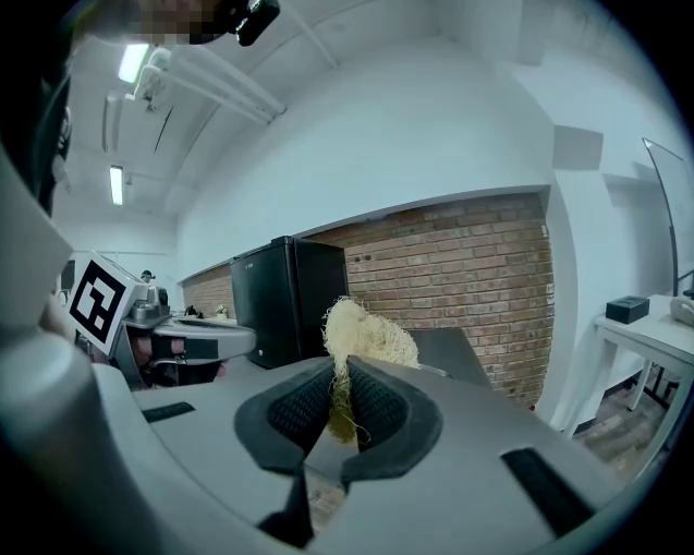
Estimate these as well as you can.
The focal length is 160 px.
[request] Could you tell me how far apart the scrubber @ (366,333) and the surface at (477,327) really are?
[reply] 947 mm
[request] Looking at this photo, what's the depth of the scrubber @ (366,333)?
[reply] 113 mm
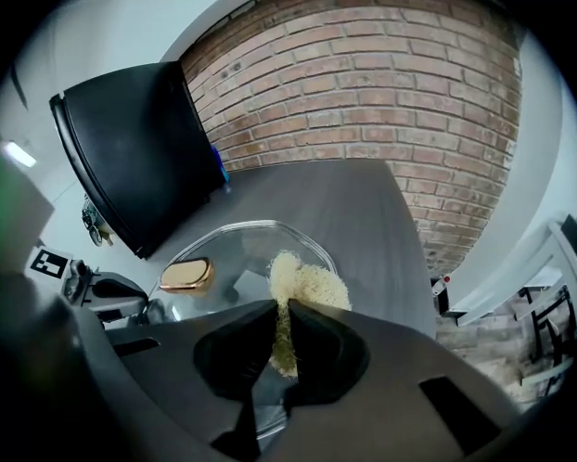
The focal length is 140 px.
[request] Could you tell me how far apart the scrubber @ (306,281) and the surface at (331,334) really are?
[reply] 53 mm
[request] Looking at this photo, what's the depth of the scrubber @ (306,281)?
[reply] 113 mm
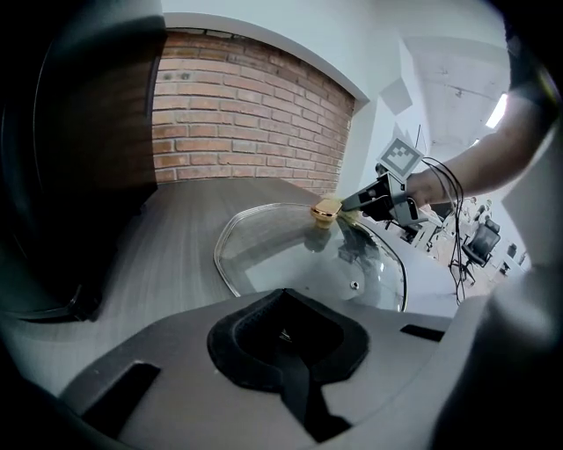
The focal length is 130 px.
[request] Could you tell me how far apart the surface at (201,220) and the lid @ (282,250) really are?
[reply] 171 mm
[request] Looking at this photo, what's the depth of the lid @ (282,250)?
[reply] 190 mm
